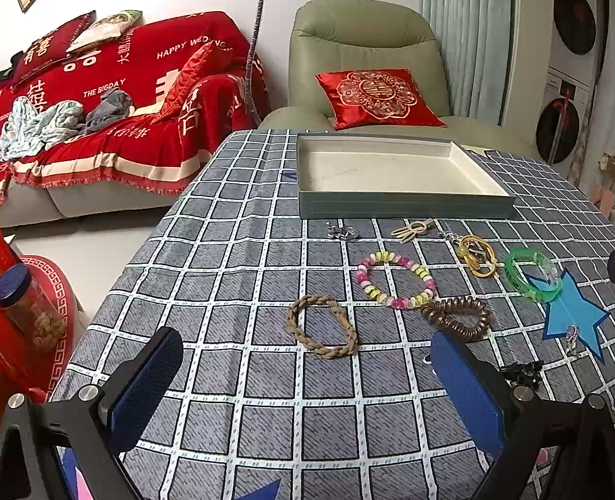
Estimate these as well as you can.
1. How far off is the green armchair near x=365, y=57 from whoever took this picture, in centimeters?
about 115.3 cm
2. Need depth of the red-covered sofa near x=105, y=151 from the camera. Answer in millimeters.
about 933 mm
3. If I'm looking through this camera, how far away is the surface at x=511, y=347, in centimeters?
about 19.8 cm
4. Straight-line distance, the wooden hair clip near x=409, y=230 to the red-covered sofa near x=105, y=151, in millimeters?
about 1153 mm
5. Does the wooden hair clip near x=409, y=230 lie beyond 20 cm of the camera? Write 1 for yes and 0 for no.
1
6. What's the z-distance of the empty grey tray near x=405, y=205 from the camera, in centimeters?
about 33.0 cm
